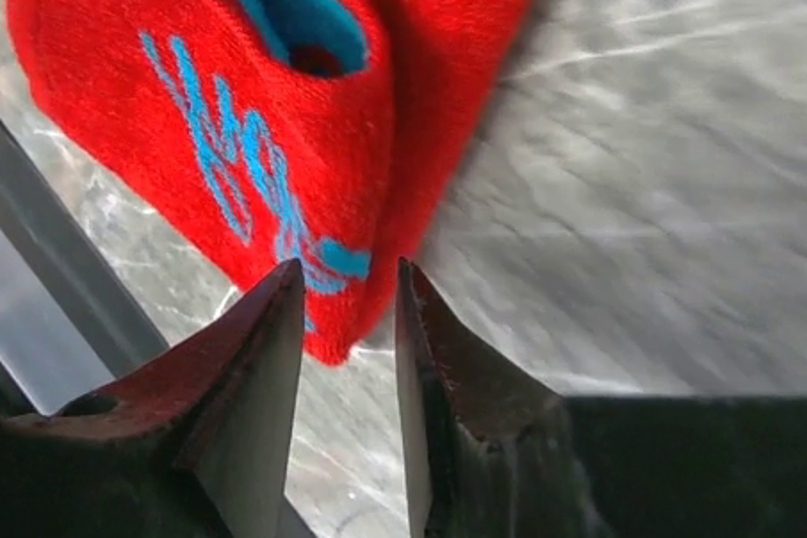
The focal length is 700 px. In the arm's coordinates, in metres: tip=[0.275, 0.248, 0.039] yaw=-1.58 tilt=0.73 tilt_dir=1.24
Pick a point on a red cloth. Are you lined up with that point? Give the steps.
Red cloth: pixel (166, 32)
Where the gripper would land if it went straight down: (374, 256)
Error right in the picture ~ -0.070 m
Error up in the picture ~ 0.030 m
Picture right, in the arm's axes = (cos(yaw), sin(yaw)) = (cos(-1.58), sin(-1.58)) = (-0.009, -1.000)
Picture up, in the arm's axes = (-sin(yaw), cos(yaw)) = (1.000, -0.009)
Move = error right * picture right + error up * picture up = -0.070 * (-0.009, -1.000) + 0.030 * (1.000, -0.009) = (0.031, 0.070) m
Target = tip + move = (0.275, 0.248) + (0.031, 0.070) = (0.306, 0.318) m
Distance to move = sqrt(0.031**2 + 0.070**2) = 0.077 m
Lined up (within 0.02 m)? 0.077 >= 0.02, so no
